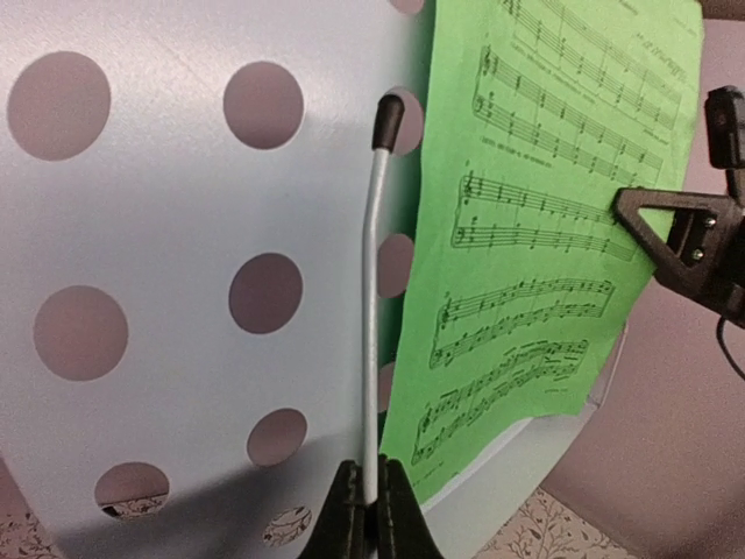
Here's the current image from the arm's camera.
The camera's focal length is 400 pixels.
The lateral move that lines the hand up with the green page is 3.2 in to the right.
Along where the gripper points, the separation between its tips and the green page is 3.9 in.
